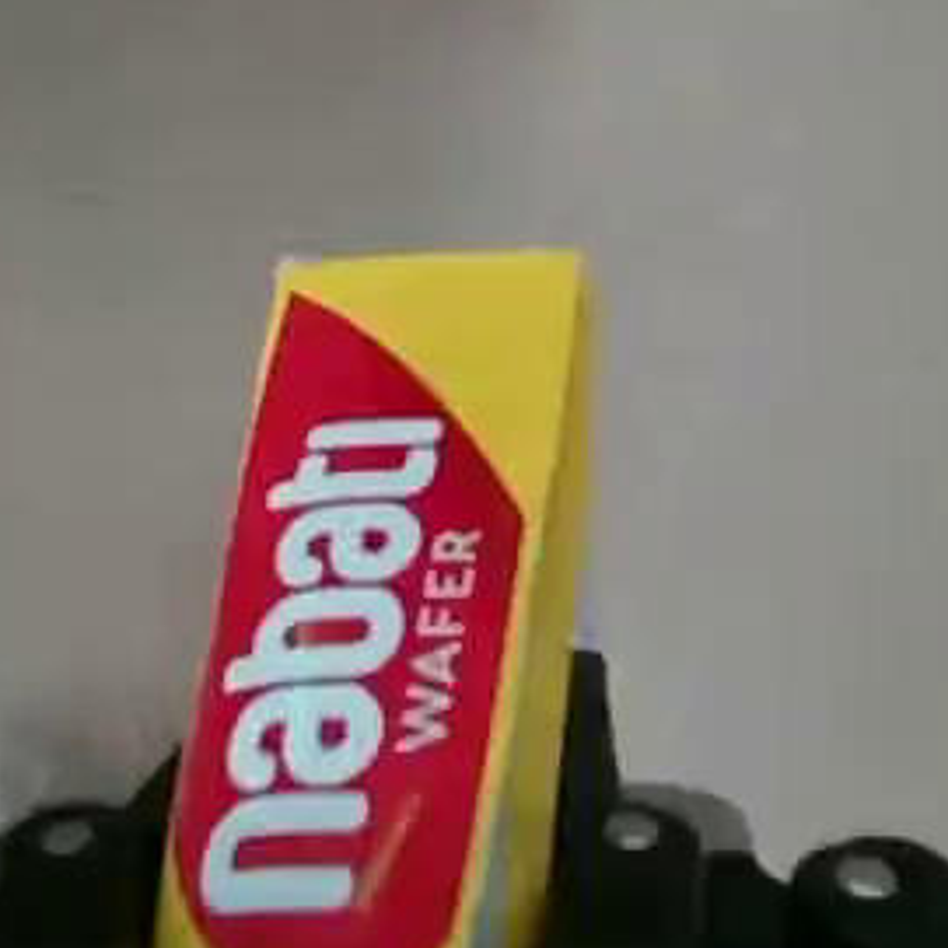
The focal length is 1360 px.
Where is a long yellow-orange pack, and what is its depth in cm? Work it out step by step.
Position in the image: (369, 771)
Edges: (209, 655), (563, 696)
Apparent size = √((563 - 209)² + (696 - 655)²) = 356 px
Physical size ≈ 3.0 cm
Depth = focal length × physical size / apparent size = 1360 × 3.0 / 356 = 11.5 cm
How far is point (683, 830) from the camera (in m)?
0.108
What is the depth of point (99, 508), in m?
0.615
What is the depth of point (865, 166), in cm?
47.7
